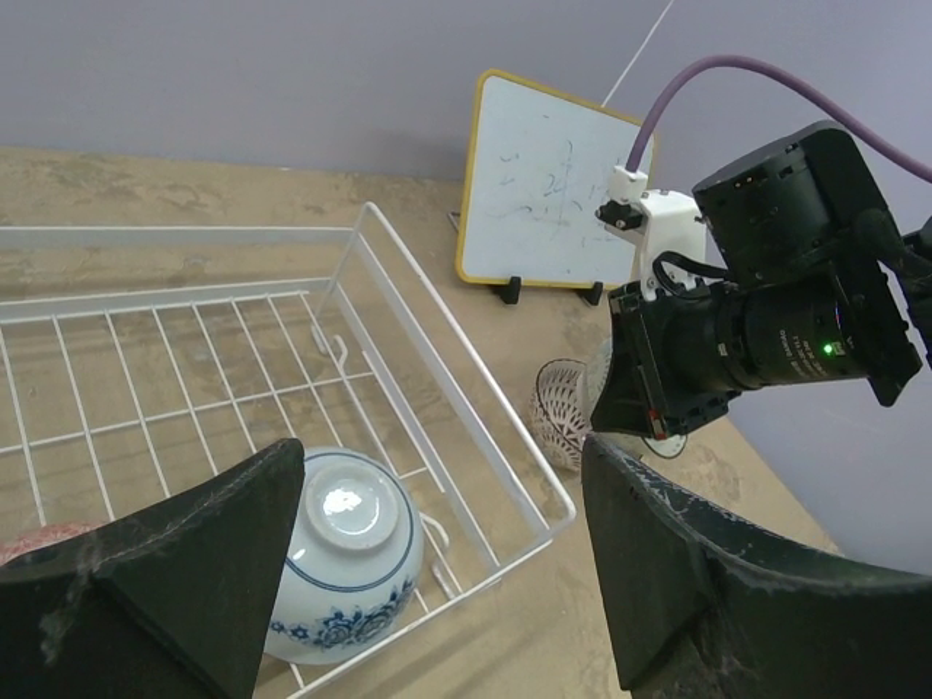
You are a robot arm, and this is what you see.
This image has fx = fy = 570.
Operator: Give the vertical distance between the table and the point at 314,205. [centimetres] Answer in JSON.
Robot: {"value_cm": 0.0}
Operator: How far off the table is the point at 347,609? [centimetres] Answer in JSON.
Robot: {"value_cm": 8.1}
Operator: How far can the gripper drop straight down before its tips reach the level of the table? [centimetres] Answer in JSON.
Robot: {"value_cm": 24.0}
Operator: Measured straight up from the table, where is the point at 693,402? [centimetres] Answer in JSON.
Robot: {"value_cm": 17.7}
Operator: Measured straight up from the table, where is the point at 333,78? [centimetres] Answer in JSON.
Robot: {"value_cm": 10.5}
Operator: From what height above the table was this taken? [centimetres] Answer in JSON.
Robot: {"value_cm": 35.2}
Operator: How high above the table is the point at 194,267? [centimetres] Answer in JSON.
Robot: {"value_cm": 0.0}
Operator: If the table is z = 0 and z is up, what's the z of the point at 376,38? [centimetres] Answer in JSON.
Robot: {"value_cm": 15.4}
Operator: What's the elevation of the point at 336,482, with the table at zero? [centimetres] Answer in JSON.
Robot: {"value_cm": 9.8}
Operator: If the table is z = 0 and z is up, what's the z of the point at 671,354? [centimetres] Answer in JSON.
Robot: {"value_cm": 19.4}
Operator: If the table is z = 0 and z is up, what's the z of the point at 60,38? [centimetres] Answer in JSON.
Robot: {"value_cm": 9.2}
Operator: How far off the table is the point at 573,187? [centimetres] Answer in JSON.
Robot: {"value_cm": 11.6}
